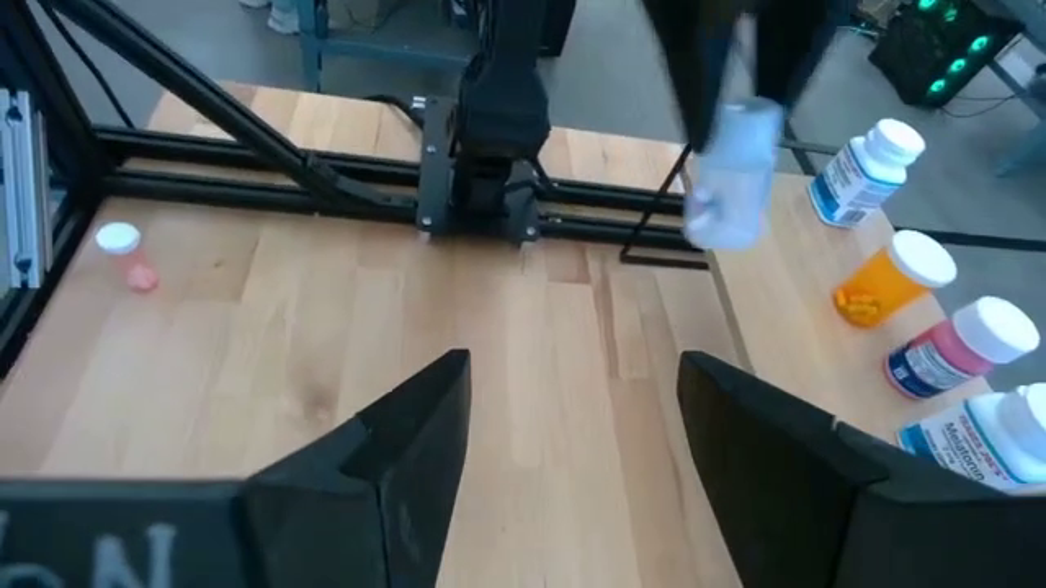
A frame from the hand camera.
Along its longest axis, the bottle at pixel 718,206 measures 62 mm.
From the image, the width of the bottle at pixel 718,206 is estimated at 31 mm.
